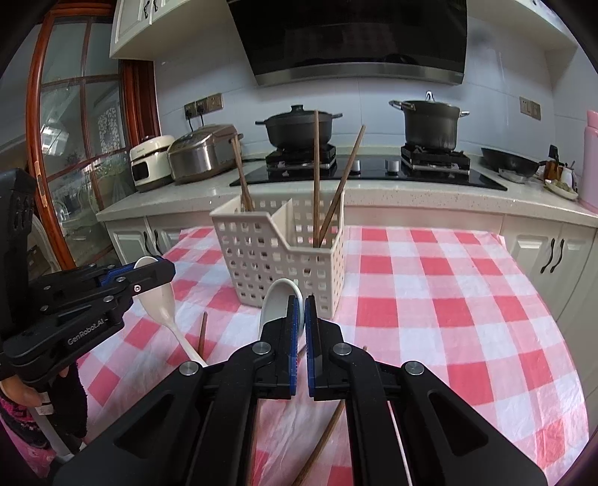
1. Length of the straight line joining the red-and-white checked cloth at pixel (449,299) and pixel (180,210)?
69.1 centimeters.
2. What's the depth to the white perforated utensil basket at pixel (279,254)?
26.4 centimeters.
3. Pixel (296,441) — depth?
15.4 centimeters.
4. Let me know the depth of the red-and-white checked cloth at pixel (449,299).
28.4 centimeters.
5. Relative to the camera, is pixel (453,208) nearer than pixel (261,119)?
Yep.
